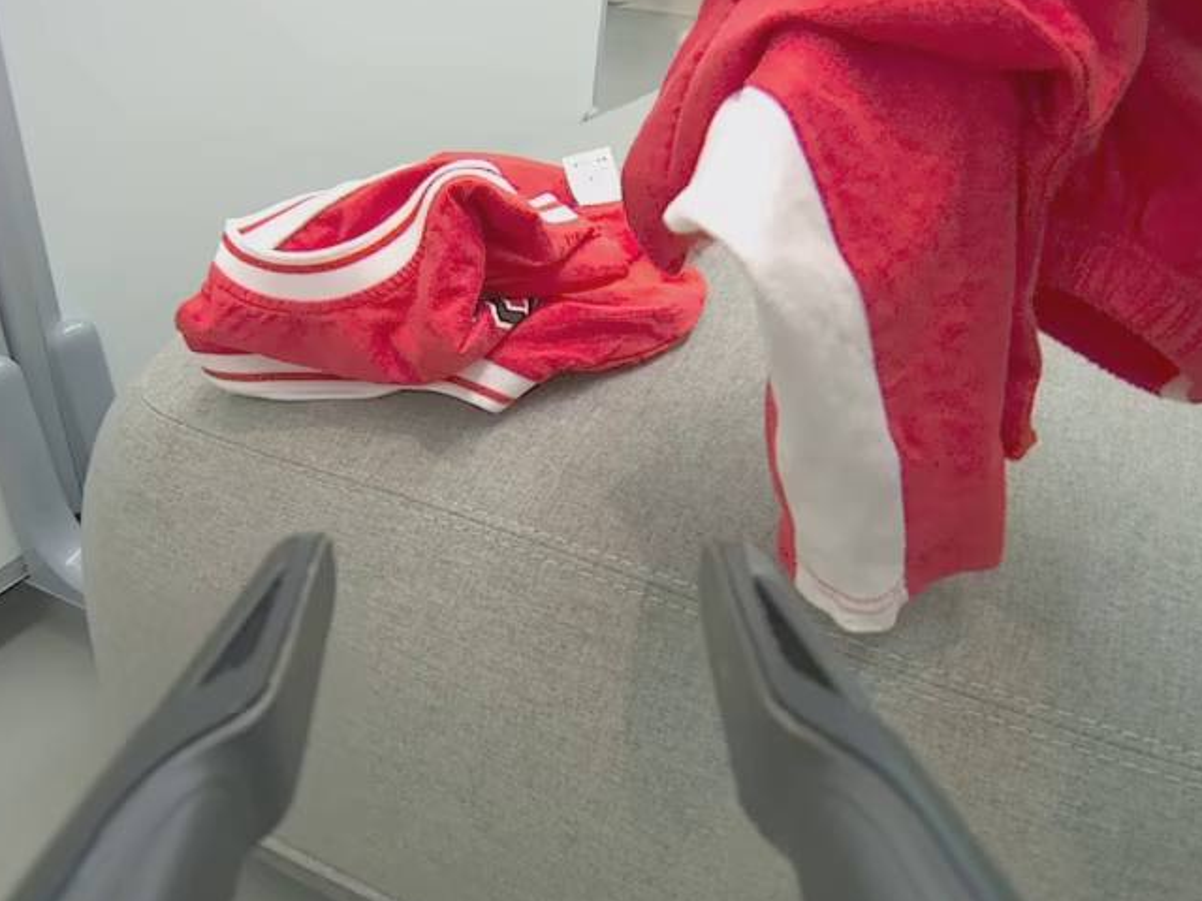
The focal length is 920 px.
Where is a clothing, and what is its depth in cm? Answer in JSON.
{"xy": [433, 277], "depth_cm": 31.8}
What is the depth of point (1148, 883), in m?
0.268
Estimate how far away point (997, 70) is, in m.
0.185
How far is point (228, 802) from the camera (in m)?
0.076
